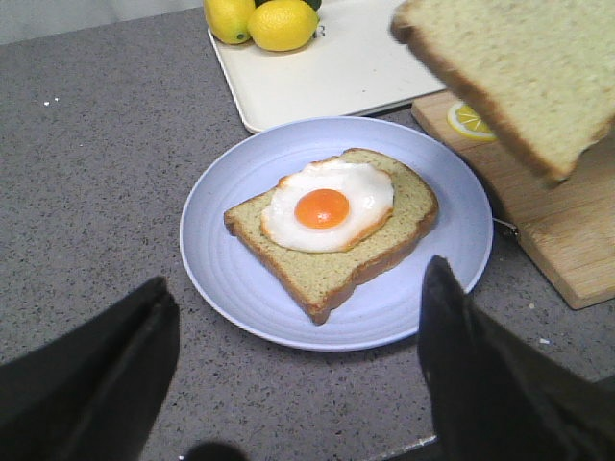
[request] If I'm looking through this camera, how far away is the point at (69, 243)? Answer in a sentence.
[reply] The camera's distance to the point at (69, 243) comes out to 38.3 cm.
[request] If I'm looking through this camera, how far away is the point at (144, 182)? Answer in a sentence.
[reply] The camera's distance to the point at (144, 182) comes out to 42.7 cm.
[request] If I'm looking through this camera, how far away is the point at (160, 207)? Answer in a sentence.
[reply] The camera's distance to the point at (160, 207) comes out to 40.4 cm.
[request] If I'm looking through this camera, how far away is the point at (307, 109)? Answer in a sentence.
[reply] The camera's distance to the point at (307, 109) comes out to 48.5 cm.
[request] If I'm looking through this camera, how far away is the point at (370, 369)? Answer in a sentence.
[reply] The camera's distance to the point at (370, 369) comes out to 29.2 cm.
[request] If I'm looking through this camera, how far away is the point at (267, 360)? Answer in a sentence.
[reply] The camera's distance to the point at (267, 360) comes out to 30.0 cm.
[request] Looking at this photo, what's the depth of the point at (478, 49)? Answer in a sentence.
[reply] The point at (478, 49) lies at roughly 21.4 cm from the camera.
